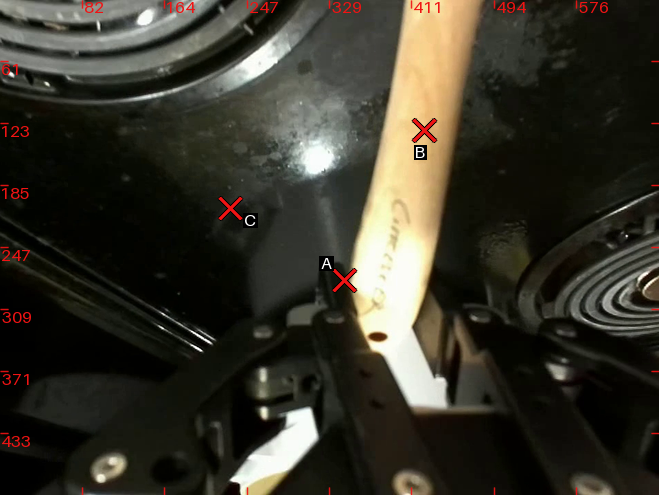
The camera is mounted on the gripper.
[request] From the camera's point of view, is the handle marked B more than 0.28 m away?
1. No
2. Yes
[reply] 1
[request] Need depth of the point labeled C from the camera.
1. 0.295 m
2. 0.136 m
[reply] 1
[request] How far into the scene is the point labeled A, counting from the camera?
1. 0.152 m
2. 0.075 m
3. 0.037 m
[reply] 1
